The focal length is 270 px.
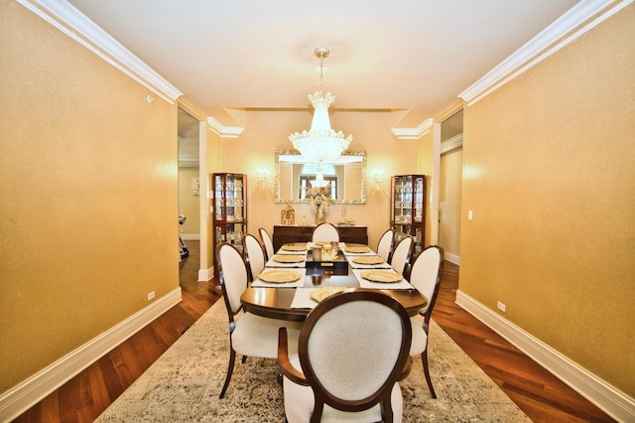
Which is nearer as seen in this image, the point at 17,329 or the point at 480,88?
the point at 17,329

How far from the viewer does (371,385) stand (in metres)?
1.07

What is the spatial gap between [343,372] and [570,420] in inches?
63.8

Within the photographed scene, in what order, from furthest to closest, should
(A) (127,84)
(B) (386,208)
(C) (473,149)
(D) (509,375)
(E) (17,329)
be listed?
(B) (386,208) > (C) (473,149) > (A) (127,84) > (D) (509,375) > (E) (17,329)

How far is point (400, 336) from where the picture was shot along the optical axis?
1060 millimetres

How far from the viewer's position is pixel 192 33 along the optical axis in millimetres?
2158

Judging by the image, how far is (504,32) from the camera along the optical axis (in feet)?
6.89

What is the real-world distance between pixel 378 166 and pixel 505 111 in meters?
2.43

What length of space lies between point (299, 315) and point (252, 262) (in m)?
1.23

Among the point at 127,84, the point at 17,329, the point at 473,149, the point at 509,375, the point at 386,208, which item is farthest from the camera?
the point at 386,208

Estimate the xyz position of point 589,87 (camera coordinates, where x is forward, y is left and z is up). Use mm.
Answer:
(1823, -1849, 839)

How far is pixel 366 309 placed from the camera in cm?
101

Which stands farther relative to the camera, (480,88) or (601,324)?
(480,88)

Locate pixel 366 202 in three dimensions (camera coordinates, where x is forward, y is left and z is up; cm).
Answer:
(494, -90, 17)

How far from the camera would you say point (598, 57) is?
70.1 inches

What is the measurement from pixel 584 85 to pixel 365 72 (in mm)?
1739

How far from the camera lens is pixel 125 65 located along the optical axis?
8.10 feet

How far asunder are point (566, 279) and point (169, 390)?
294 centimetres

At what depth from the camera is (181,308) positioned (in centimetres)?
323

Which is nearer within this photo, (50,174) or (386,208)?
(50,174)

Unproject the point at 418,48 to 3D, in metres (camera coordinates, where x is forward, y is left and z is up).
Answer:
(2.33, -0.87, 1.41)

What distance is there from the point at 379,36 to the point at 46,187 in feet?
8.75

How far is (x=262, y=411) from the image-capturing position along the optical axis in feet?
5.44
